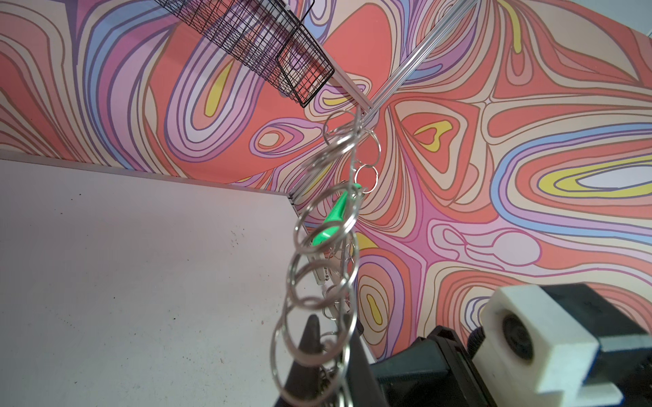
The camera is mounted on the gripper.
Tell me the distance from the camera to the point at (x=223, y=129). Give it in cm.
60.2
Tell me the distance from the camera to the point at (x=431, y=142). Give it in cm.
71.0
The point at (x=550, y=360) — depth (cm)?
9.1
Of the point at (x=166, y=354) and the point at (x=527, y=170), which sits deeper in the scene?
point at (x=527, y=170)
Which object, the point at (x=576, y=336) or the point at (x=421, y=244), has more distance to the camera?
point at (x=421, y=244)
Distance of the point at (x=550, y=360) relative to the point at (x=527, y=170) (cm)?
64.8
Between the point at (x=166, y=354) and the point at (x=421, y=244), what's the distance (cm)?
64.9
